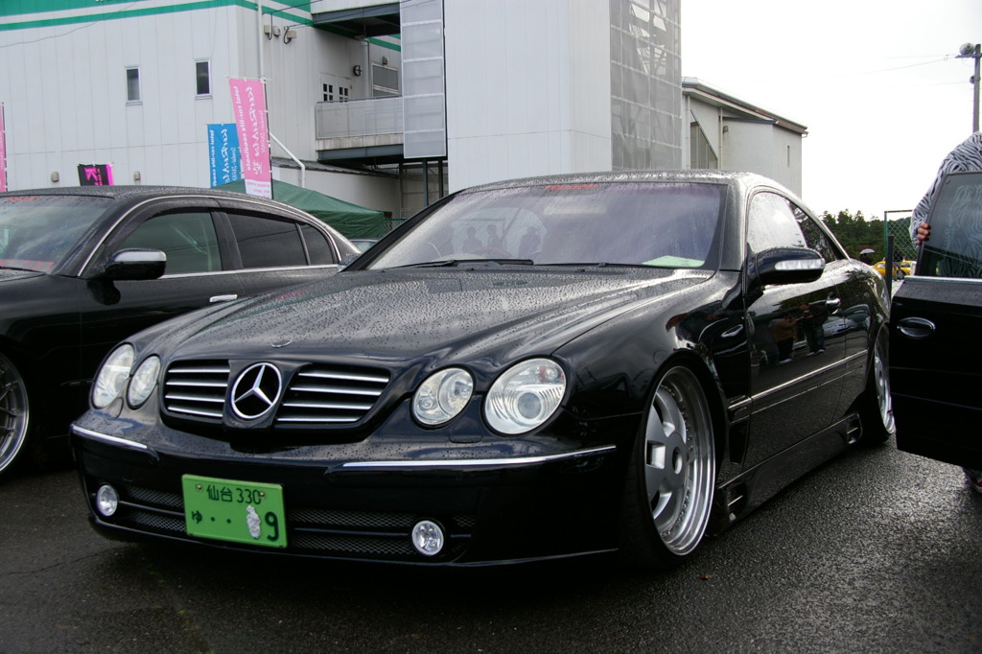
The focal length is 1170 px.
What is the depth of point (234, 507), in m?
3.027
